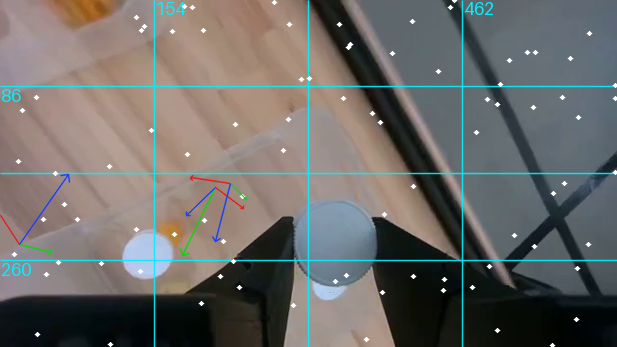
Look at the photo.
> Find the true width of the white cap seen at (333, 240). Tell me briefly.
Probably around 2.6 cm.
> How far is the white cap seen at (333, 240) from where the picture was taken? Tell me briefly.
Roughly 9.7 cm from the viewpoint.
